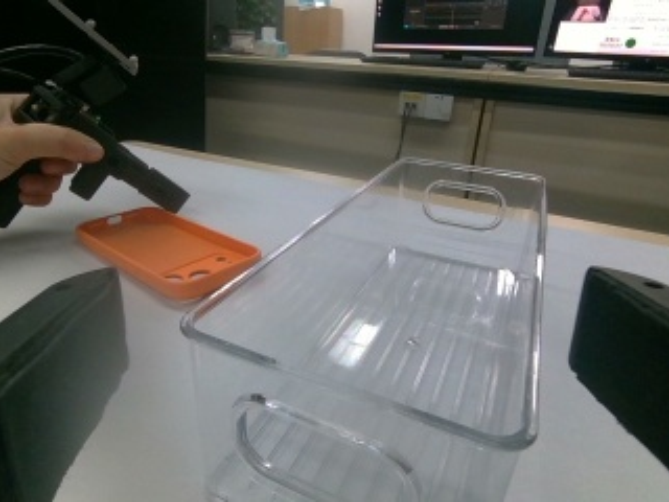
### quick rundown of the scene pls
A light-colored table holds an empty clear plastic bin with handle cutouts and an orange phone case beside it. On the left a hand is holding a black gripper-like device, and dark gripper fingers show at both sides of the frame. Behind the table is a desk with monitors and some office clutter.

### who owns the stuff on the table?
Can't tell who owns any of it from the photo.

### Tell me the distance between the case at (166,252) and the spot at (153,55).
Estimated: 131.7 centimetres.

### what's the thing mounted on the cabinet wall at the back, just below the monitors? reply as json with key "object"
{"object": "power outlet"}

